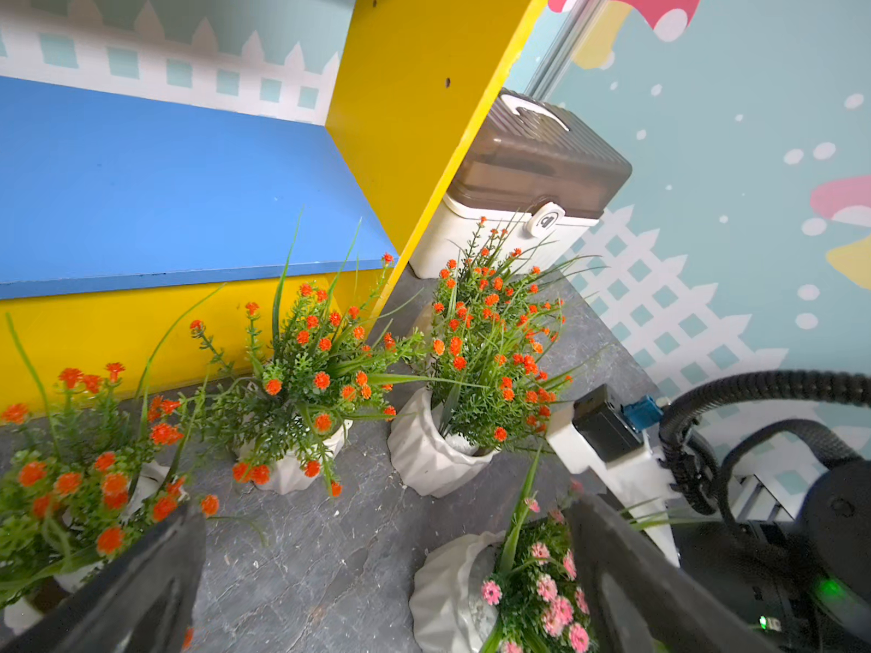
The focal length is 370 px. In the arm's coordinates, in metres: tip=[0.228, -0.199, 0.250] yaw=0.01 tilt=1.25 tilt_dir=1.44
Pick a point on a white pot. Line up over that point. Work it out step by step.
White pot: at (430, 465)
Spot straight below the gripper: (260, 622)
Gap right in the picture ≈ 0.115 m
Gap up in the picture ≈ 0.101 m
Picture right, in the arm's axes = (cos(yaw), sin(yaw)) = (cos(0.01), sin(0.01)) = (1.000, 0.010)
Picture up, in the arm's axes = (-sin(yaw), cos(yaw)) = (-0.010, 1.000)
Move = gap right * picture right + gap up * picture up = 0.115 * (1.000, 0.010) + 0.101 * (-0.010, 1.000) = (0.114, 0.102) m
Target = tip + move = (0.228, -0.199) + (0.114, 0.102) = (0.342, -0.097) m
Length of the move = sqrt(0.114^2 + 0.102^2) = 0.153 m
Lined up before moving (within 0.02 m)? 0.153 >= 0.02, so no
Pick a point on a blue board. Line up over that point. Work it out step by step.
Blue board: at (29, 187)
Spot straight below the gripper: (260, 622)
Gap right in the picture ≈ -0.202 m
Gap up in the picture ≈ 0.183 m
Picture right, in the arm's axes = (cos(yaw), sin(yaw)) = (cos(0.01), sin(0.01)) = (1.000, 0.010)
Picture up, in the arm's axes = (-sin(yaw), cos(yaw)) = (-0.010, 1.000)
Move = gap right * picture right + gap up * picture up = -0.202 * (1.000, 0.010) + 0.183 * (-0.010, 1.000) = (-0.204, 0.181) m
Target = tip + move = (0.228, -0.199) + (-0.204, 0.181) = (0.024, -0.018) m
Length of the move = sqrt((-0.204)^2 + 0.181^2) = 0.273 m
Lined up before moving (within 0.02 m)? 0.273 >= 0.02, so no
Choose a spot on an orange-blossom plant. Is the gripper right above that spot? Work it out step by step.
Orange-blossom plant: at (48, 520)
Spot straight below the gripper: (260, 622)
Gap right in the picture ≈ -0.101 m
Gap up in the picture ≈ 0.013 m
Picture right, in the arm's axes = (cos(yaw), sin(yaw)) = (cos(0.01), sin(0.01)) = (1.000, 0.010)
Picture up, in the arm's axes = (-sin(yaw), cos(yaw)) = (-0.010, 1.000)
Move = gap right * picture right + gap up * picture up = -0.101 * (1.000, 0.010) + 0.013 * (-0.010, 1.000) = (-0.101, 0.012) m
Target = tip + move = (0.228, -0.199) + (-0.101, 0.012) = (0.127, -0.187) m
Length of the move = sqrt((-0.101)^2 + 0.012^2) = 0.102 m
Lined up (within 0.02 m)? 0.102 >= 0.02, so no
